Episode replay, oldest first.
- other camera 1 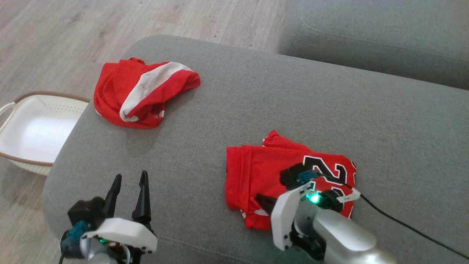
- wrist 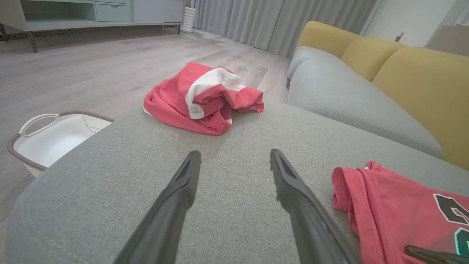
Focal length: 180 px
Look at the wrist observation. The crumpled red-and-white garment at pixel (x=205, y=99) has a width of 9.8 centimeters.
